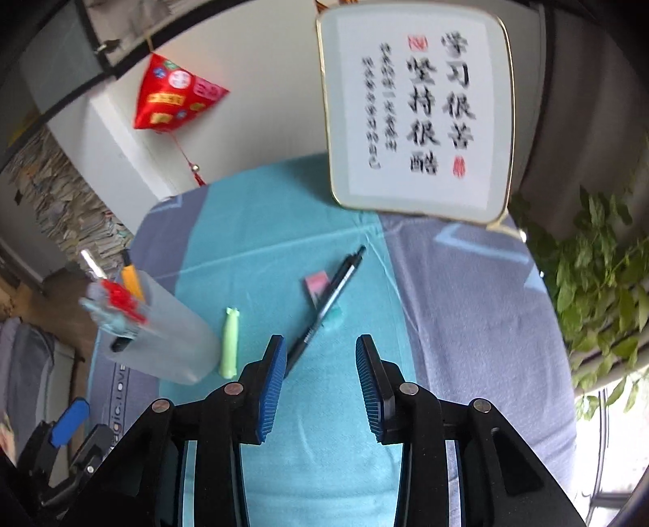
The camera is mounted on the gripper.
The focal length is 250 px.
viewer distance to the surface at (197,289): 26.3 centimetres
depth to the surface at (490,345): 16.4 centimetres
depth reading for the surface at (424,137): 19.8 centimetres
depth reading for the surface at (353,226): 25.7 centimetres
the surface at (413,315) camera depth: 19.5 centimetres
closer to camera (the surface at (168,329) vs the surface at (389,416)): the surface at (389,416)
